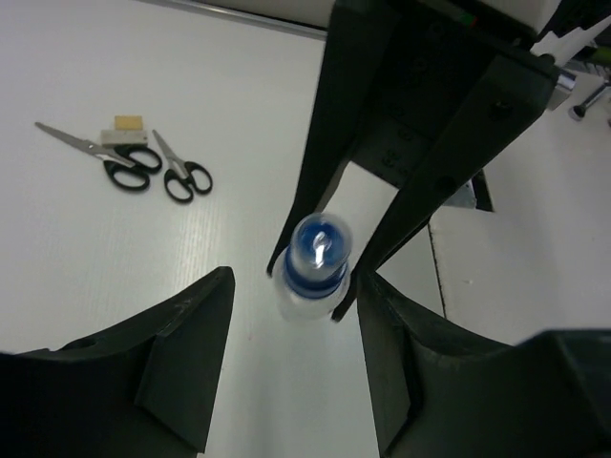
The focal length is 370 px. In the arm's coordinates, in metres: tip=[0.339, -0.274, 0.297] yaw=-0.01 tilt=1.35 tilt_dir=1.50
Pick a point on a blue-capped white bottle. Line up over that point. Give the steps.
Blue-capped white bottle: at (310, 274)
Going straight down, the gripper lands at: (293, 275)
Offset right in the image ≈ -0.001 m
Offset up in the image ≈ -0.009 m
Image right, in the arm's axes = (cos(yaw), sin(yaw)) = (cos(-0.01), sin(-0.01)) = (1.000, -0.010)
Image up, in the arm's axes = (-sin(yaw), cos(yaw)) = (0.010, 1.000)
Move = offset right · image right + offset up · image up = -0.001 · (1.000, -0.010) + (-0.009) · (0.010, 1.000) = (-0.001, -0.009) m
Target = tip + move = (0.339, -0.274) + (-0.001, -0.009) = (0.338, -0.283) m
Length of the move = √((-0.001)² + (-0.009)²) = 0.009 m
Lined up before moving (within 0.02 m)? 0.009 < 0.02, so yes
